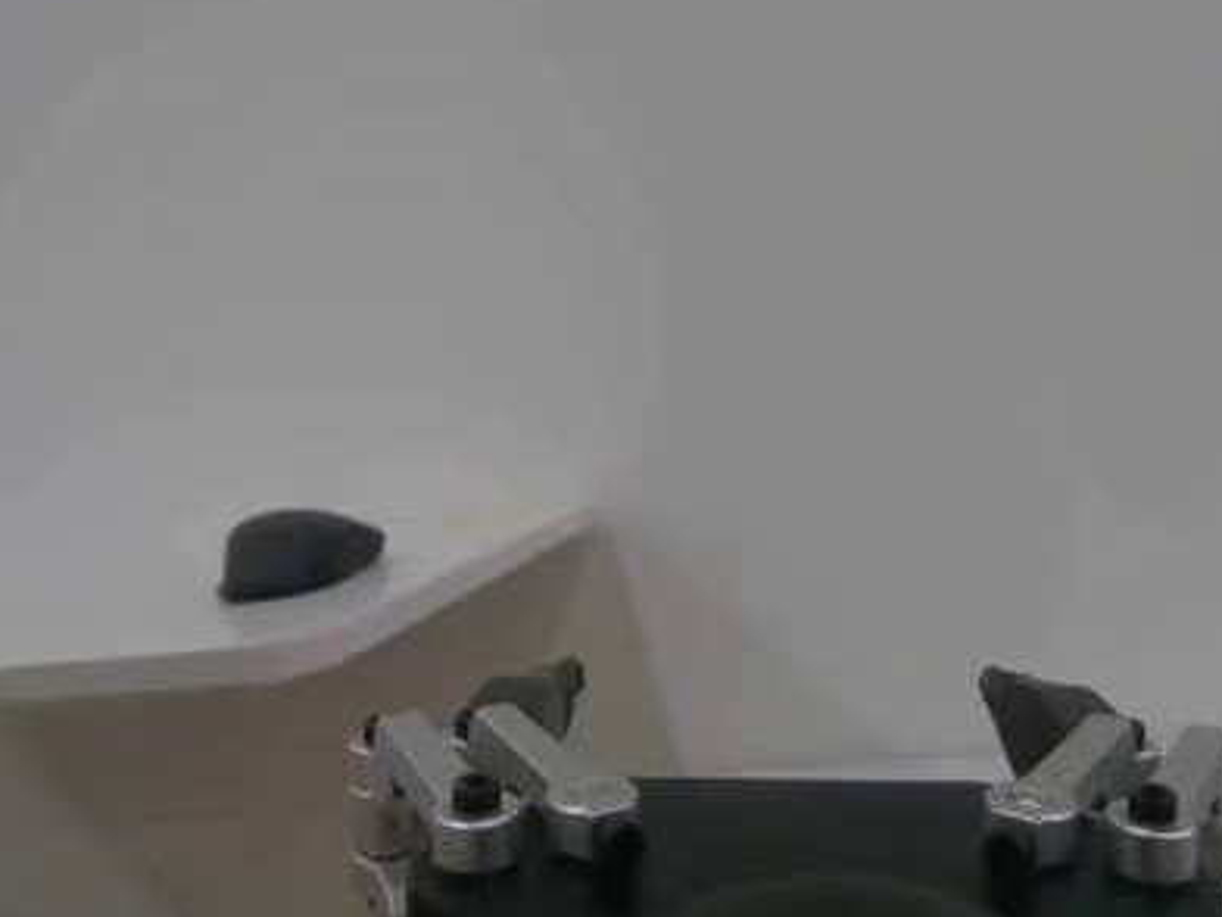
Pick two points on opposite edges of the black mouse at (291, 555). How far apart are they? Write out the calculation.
Actual size ≈ 7.8 cm
Endpoints: (226, 555), (378, 555)
Apparent size = 378 − 226 = 152 px
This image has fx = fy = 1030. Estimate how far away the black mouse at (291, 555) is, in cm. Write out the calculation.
Depth = focal length × actual size ÷ apparent size = 1030 × 7.8 ÷ 152 = 52.9 cm
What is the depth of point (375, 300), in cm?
73.8
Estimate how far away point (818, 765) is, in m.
0.731
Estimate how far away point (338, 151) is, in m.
0.726
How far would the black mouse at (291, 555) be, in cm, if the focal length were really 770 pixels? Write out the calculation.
Depth = focal length × actual size ÷ apparent size = 770 × 7.8 ÷ 152 = 39.5 cm
